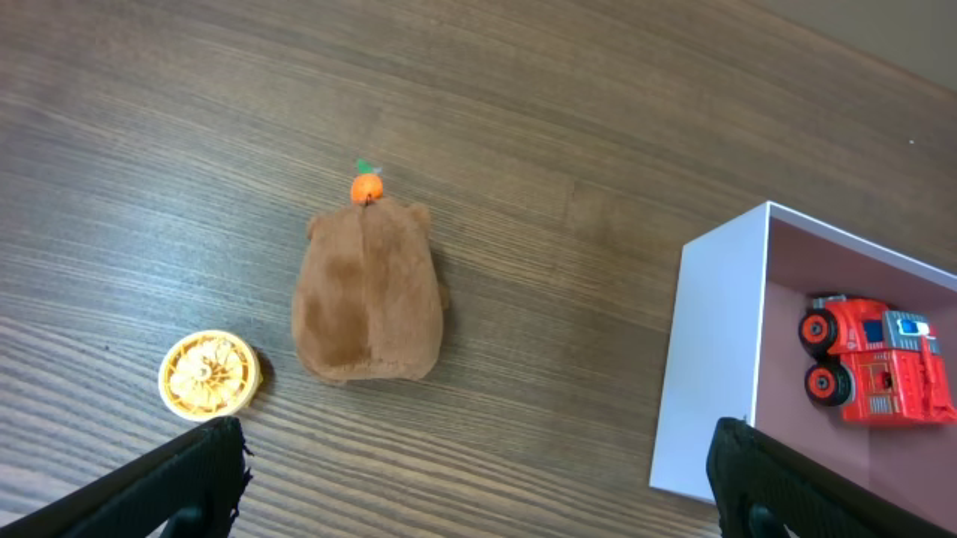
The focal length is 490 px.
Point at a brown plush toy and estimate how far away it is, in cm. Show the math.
Pixel: (367, 299)
Endpoints: (299, 277), (435, 277)
Size in the image = 435 - 299 = 136 px
True size ~ 7.3 cm
Depth = focal length * true size / size in the image = 490 * 7.3 / 136 = 26.3 cm
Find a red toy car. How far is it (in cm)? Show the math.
Pixel: (878, 375)
Endpoints: (877, 301), (877, 423)
Size in the image = 423 - 301 = 122 px
True size ~ 9.1 cm
Depth = focal length * true size / size in the image = 490 * 9.1 / 122 = 36.5 cm
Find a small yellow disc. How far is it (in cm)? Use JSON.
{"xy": [211, 378], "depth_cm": 27.1}
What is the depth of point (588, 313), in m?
0.362
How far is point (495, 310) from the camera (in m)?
0.346
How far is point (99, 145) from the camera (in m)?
0.316
